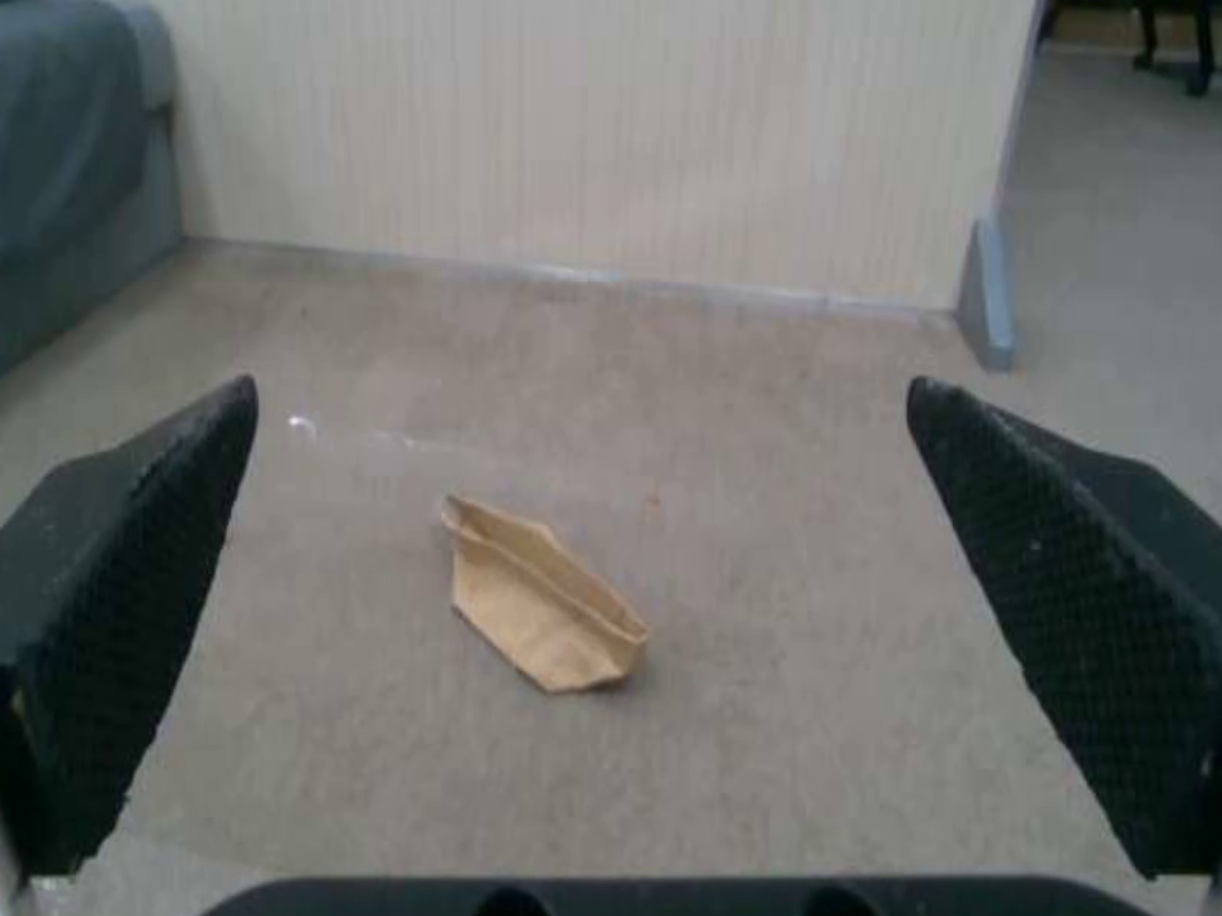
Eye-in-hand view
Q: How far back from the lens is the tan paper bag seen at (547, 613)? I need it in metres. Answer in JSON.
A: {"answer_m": 0.577}
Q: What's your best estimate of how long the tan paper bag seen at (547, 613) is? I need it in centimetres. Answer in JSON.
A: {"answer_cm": 19.8}
